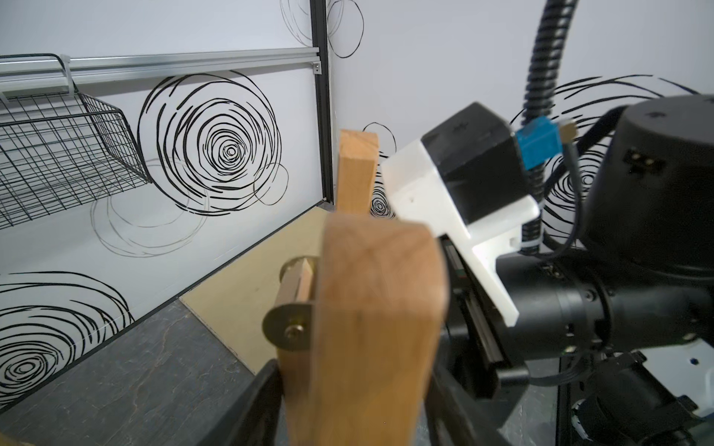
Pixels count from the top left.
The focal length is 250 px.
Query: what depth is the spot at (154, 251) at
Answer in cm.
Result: 53.5 cm, roughly.
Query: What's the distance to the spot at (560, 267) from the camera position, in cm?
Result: Roughly 14.1 cm from the viewpoint.
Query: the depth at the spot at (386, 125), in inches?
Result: Its depth is about 27.2 in.
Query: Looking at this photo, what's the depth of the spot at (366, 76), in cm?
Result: 66.2 cm, roughly.
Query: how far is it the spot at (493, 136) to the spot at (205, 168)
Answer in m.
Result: approx 0.629 m
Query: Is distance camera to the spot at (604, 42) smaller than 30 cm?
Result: no
